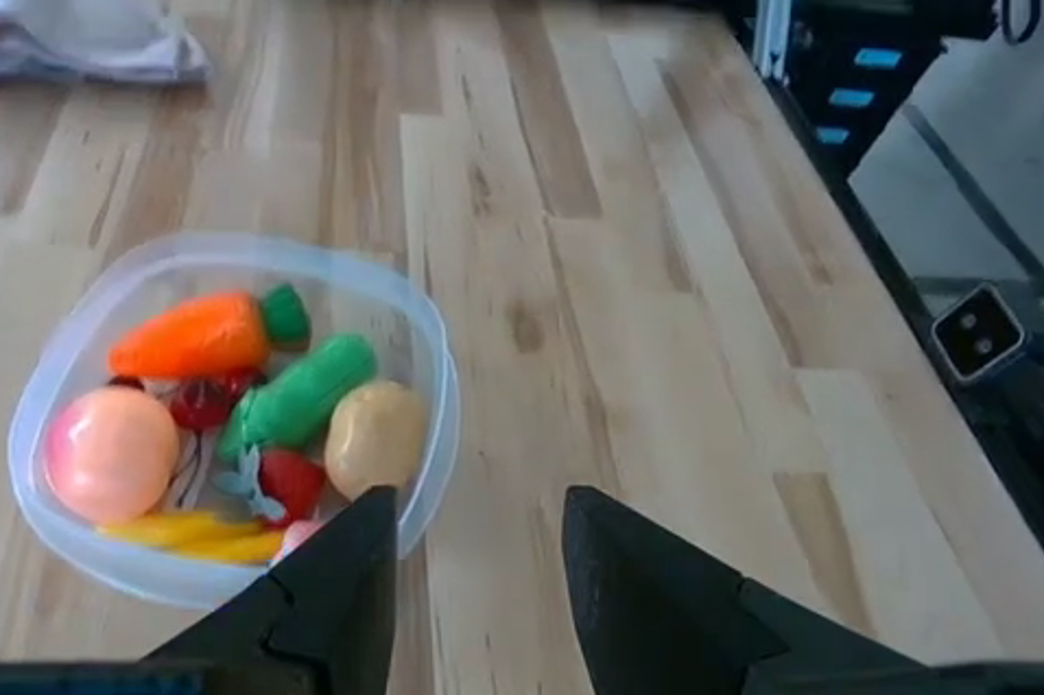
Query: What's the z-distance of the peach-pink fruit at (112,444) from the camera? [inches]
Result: 11.0 in
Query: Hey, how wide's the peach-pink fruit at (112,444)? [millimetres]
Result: 50 mm
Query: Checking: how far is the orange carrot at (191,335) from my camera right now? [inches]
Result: 12.6 in
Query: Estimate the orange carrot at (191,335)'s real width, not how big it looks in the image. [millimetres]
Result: 38 mm
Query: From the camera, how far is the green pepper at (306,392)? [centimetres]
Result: 32.0 cm
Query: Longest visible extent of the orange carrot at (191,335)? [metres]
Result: 0.091 m
